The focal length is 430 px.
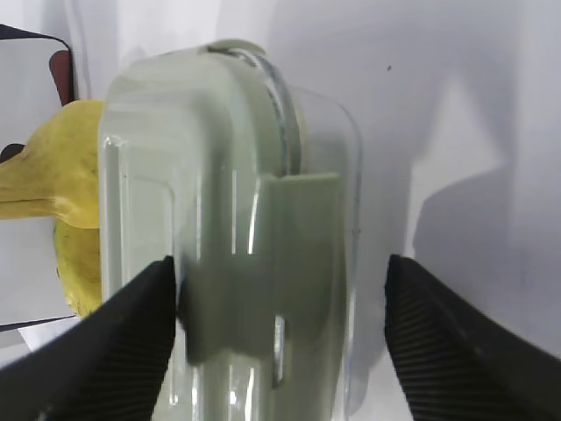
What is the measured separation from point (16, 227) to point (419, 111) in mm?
322

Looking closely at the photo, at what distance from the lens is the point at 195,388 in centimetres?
11.5

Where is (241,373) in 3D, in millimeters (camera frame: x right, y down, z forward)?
(-10, 44, 105)

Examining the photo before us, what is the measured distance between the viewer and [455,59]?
11.6 centimetres

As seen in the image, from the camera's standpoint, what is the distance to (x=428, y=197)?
4.94 inches

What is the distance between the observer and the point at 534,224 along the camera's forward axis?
0.344 ft

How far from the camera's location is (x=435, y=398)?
8.7 centimetres

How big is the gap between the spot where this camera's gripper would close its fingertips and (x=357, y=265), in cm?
3.8

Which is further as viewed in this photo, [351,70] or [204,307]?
[351,70]

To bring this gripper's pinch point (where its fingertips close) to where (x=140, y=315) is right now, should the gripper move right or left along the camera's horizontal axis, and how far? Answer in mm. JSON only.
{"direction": "left", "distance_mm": 29}

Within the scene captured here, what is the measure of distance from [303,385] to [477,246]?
5.8 centimetres

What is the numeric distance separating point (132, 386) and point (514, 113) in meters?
0.11

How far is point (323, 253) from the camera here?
106 millimetres

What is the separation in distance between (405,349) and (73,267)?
0.857 feet

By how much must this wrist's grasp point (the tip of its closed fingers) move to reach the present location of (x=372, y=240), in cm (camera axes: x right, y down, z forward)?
(3.1, -1.0, 2.1)

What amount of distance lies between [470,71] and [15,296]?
0.36 metres

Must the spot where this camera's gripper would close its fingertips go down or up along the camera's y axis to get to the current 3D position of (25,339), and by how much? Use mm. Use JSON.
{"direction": "down", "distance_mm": 191}

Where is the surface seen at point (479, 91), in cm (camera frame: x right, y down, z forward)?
(5.1, -2.7, 11.2)

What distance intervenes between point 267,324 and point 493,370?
0.162 ft

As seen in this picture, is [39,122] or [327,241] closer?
[327,241]

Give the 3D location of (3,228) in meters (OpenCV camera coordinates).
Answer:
(-0.210, 0.025, 0.326)

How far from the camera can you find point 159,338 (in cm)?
10.4

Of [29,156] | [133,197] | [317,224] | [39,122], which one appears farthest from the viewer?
[39,122]

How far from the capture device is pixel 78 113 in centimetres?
23.7

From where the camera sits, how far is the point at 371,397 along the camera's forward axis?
0.15 m

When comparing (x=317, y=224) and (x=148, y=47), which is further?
(x=148, y=47)

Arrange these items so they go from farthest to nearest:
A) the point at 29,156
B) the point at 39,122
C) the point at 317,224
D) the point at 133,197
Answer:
1. the point at 39,122
2. the point at 29,156
3. the point at 133,197
4. the point at 317,224
